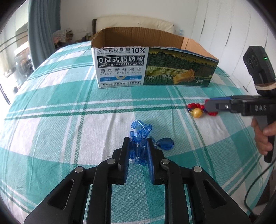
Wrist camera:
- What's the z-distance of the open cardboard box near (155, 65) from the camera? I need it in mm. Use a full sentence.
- From the viewpoint of this photo, the open cardboard box near (155, 65) is 171 millimeters away.
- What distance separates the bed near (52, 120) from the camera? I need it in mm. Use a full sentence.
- The depth of the bed near (52, 120) is 133 millimeters.
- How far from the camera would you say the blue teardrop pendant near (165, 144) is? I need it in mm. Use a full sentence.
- Looking through the camera, the blue teardrop pendant near (165, 144) is about 127 millimeters away.
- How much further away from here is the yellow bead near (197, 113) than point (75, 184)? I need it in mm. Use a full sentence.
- The additional distance from the camera to the yellow bead near (197, 113), beyond point (75, 184), is 109 millimeters.
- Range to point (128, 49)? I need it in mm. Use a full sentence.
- Point (128, 49) is at a depth of 140 millimeters.
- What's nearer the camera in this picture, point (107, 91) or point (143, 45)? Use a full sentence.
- Depth-wise, of point (107, 91) and point (143, 45), the nearer is point (107, 91).
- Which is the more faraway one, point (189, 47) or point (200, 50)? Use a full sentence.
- In this photo, of point (189, 47) and point (200, 50), the more distant one is point (189, 47).
